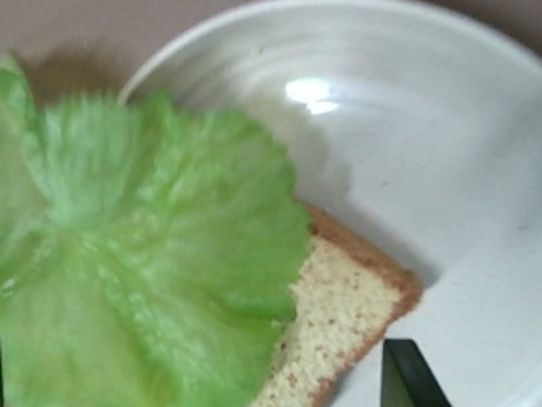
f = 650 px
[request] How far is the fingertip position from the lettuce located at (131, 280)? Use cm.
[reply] 5.2 centimetres.
